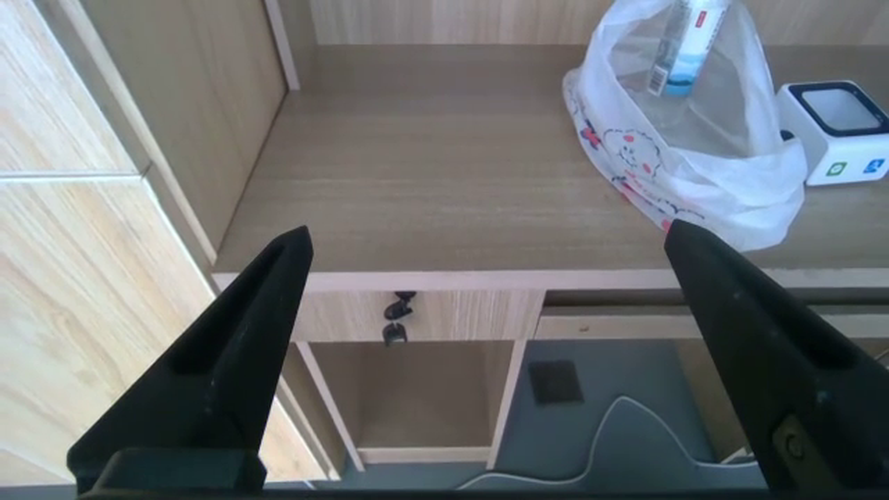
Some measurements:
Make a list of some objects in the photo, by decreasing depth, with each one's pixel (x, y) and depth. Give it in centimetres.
1. white electronic device: [843, 135], 48.5 cm
2. white plastic bag: [717, 159], 39.1 cm

